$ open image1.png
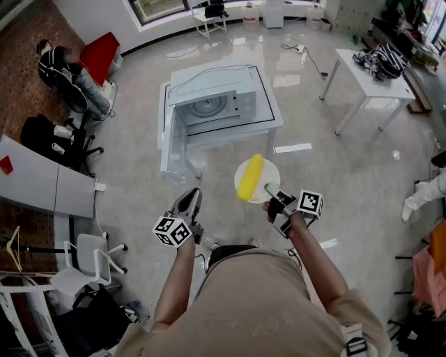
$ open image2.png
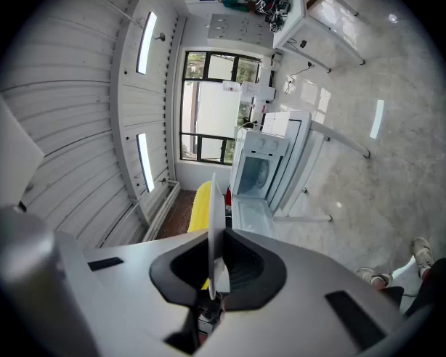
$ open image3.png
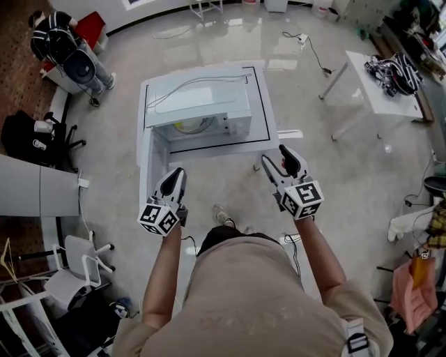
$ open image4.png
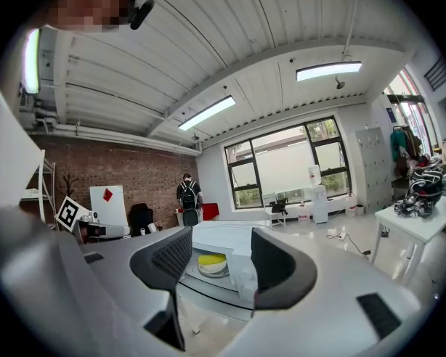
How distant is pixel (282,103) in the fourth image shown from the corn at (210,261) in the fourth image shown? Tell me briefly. About 3.14 m.
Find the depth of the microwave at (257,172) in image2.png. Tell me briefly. Maybe 0.88 m.
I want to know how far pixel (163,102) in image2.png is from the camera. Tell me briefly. 2.46 m or so.
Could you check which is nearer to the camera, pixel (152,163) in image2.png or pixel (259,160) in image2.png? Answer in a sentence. Pixel (259,160) in image2.png is closest.
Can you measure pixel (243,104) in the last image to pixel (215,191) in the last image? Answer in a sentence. It's about 2.71 m.
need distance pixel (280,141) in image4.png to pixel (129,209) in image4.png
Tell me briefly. Around 4.26 m.
